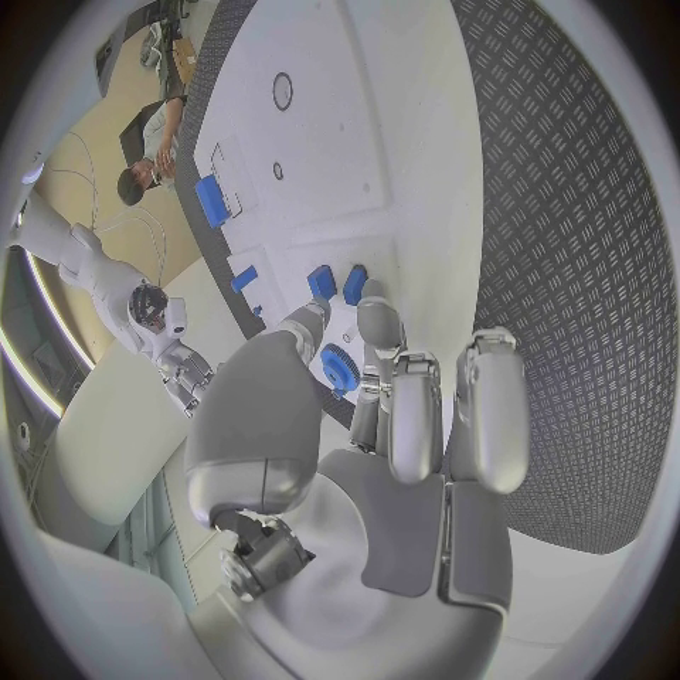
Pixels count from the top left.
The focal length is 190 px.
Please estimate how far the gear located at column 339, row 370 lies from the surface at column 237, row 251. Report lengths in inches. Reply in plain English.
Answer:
The actual distance between the gear located at column 339, row 370 and the surface at column 237, row 251 is close to 9.2 inches.
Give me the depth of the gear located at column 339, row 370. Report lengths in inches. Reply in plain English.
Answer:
In camera coordinates, the gear located at column 339, row 370 has a depth of 8.9 inches.
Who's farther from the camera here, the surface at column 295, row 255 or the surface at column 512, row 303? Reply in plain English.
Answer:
Of the surface at column 295, row 255 and the surface at column 512, row 303, the more remote from the camera is the surface at column 295, row 255.
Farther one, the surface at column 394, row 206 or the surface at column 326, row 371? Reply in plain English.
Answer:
For the surface at column 394, row 206 versus the surface at column 326, row 371, the deeper object is the surface at column 326, row 371.
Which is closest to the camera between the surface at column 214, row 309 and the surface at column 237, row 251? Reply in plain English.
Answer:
Between the surface at column 214, row 309 and the surface at column 237, row 251, the one closer to the camera is the surface at column 237, row 251.
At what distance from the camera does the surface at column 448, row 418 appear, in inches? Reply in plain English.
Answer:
In camera coordinates, the surface at column 448, row 418 has a depth of 6.2 inches.
